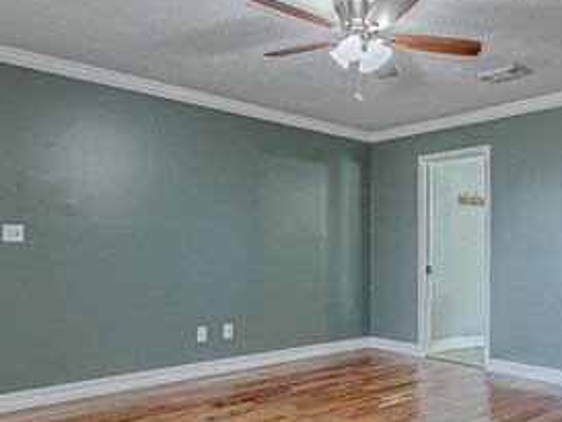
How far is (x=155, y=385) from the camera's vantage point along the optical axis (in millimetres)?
4645

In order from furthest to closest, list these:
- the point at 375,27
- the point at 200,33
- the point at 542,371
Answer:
the point at 542,371 → the point at 200,33 → the point at 375,27

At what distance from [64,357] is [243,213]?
185 centimetres

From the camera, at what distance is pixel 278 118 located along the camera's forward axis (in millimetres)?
5461

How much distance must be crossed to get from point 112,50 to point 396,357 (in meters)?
3.75

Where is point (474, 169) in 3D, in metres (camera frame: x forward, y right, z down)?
(6.14, 2.34, -0.49)

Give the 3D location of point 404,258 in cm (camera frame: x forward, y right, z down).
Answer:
(568, 137, 52)

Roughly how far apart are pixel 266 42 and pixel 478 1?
141cm

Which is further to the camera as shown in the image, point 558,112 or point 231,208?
point 231,208

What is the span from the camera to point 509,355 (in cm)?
454

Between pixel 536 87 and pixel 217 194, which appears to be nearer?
pixel 536 87

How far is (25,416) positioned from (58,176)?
168 cm

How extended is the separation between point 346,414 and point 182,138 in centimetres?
273

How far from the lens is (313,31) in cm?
337

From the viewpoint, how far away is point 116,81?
463 cm

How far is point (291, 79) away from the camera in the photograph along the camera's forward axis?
4353 millimetres

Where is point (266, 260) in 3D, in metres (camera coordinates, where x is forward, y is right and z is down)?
(5.37, -0.08, 0.49)

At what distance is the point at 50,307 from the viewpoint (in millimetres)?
4345

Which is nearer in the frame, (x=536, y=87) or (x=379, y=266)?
(x=536, y=87)

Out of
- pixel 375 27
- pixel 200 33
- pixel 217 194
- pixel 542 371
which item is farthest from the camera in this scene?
pixel 217 194

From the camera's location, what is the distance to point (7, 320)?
165 inches

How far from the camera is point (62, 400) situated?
431 cm

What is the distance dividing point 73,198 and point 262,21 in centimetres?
211
